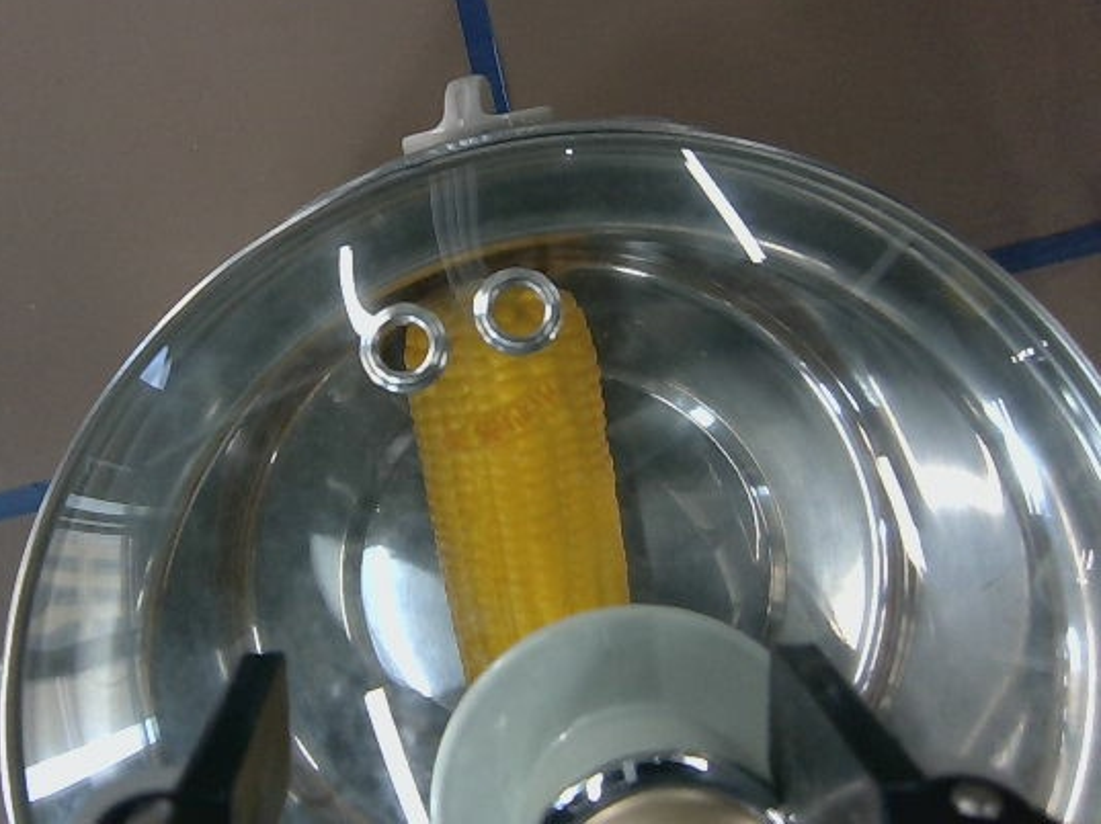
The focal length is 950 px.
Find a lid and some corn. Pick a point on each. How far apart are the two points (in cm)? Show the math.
Lid: pixel (847, 425), depth ≈ 25.8 cm
Corn: pixel (507, 425), depth ≈ 23.8 cm
Gap in the image plane ≈ 9.4 cm
Depth gap = 25.8 - 23.8 = 2.0 cm
Distance = √(gap in the image plane² + depth gap²) = √(9.4² + 2.0²) = 9.6 cm
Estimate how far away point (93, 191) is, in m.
0.322
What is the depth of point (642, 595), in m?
0.297
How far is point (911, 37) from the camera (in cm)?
31.6
